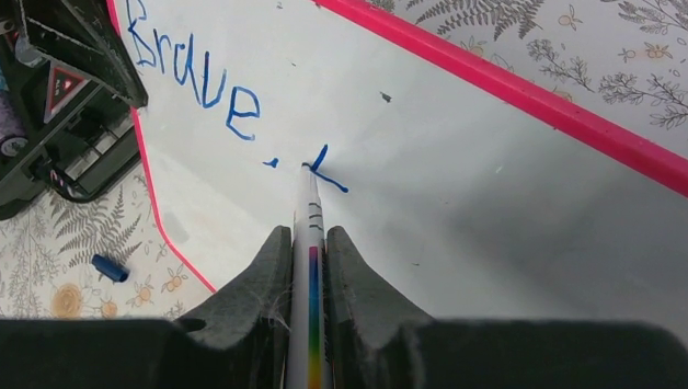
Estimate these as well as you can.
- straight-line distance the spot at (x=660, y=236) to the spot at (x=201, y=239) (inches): 11
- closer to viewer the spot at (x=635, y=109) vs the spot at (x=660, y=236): spot at (x=660, y=236)
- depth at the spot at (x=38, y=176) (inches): 18
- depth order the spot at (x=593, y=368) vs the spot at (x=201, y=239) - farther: spot at (x=201, y=239)
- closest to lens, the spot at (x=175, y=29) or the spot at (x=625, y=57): spot at (x=175, y=29)
